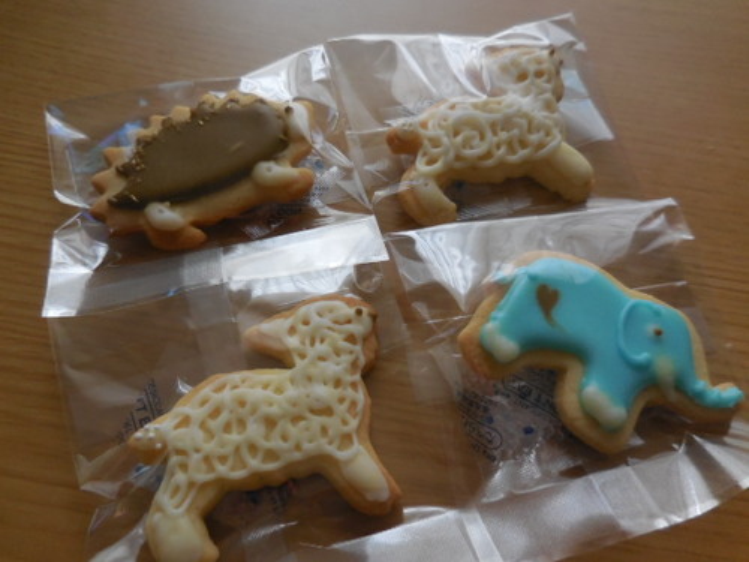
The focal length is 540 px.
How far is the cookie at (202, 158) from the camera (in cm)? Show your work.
Endpoints: (91, 213), (312, 109)
True size ≈ 8.5 cm
Size in pixels = √((312 − 91)² + (213 − 109)²) = 244 px
Depth = focal length × true size / size in pixels = 540 × 8.5 / 244 = 18.8 cm
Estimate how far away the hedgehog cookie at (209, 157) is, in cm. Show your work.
Endpoints: (91, 213), (313, 107)
True size ≈ 8.5 cm
Size in pixels = √((313 − 91)² + (213 − 107)²) = 246 px
Depth = focal length × true size / size in pixels = 540 × 8.5 / 246 = 18.7 cm
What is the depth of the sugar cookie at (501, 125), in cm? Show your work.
Endpoints: (396, 196), (592, 167)
True size ≈ 7.3 cm
Size in pixels = √((592 − 396)² + (196 − 167)²) = 198 px
Depth = focal length × true size / size in pixels = 540 × 7.3 / 198 = 19.9 cm
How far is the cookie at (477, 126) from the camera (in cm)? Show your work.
Endpoints: (397, 198), (592, 168)
True size ≈ 7.3 cm
Size in pixels = √((592 − 397)² + (198 − 168)²) = 197 px
Depth = focal length × true size / size in pixels = 540 × 7.3 / 197 = 20.0 cm
